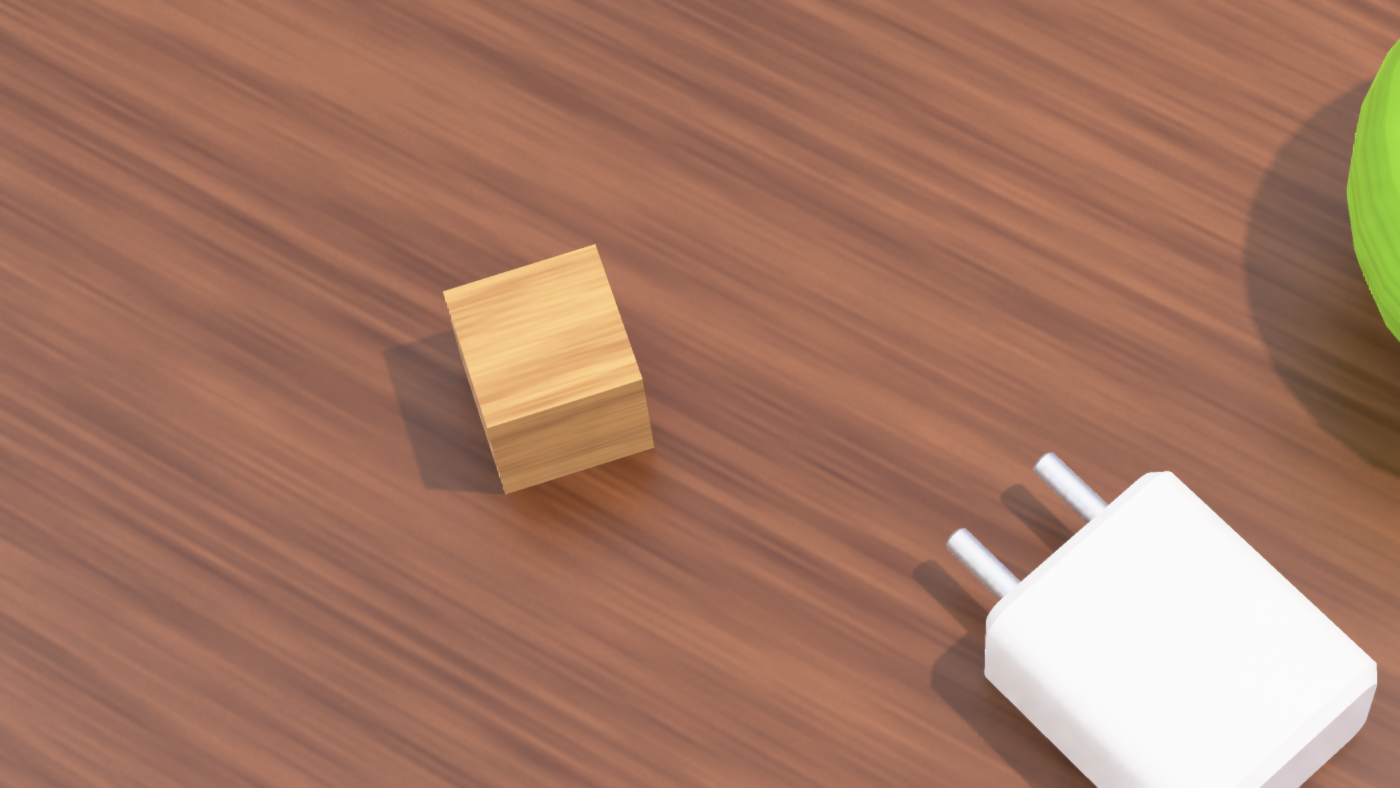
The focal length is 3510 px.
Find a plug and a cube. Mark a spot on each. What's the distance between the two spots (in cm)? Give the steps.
Plug: pixel (1168, 647), depth ≈ 52.5 cm
Cube: pixel (550, 368), depth ≈ 55.2 cm
Gap in the image plane ≈ 10.3 cm
Depth gap = 55.2 - 52.5 = 2.7 cm
Total distance = sqrt(gap in the image plane^2 + depth gap^2) = sqrt(10.3^2 + 2.7^2) = 10.6 cm
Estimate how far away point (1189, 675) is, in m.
0.523
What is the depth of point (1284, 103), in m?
0.593
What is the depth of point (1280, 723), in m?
0.518
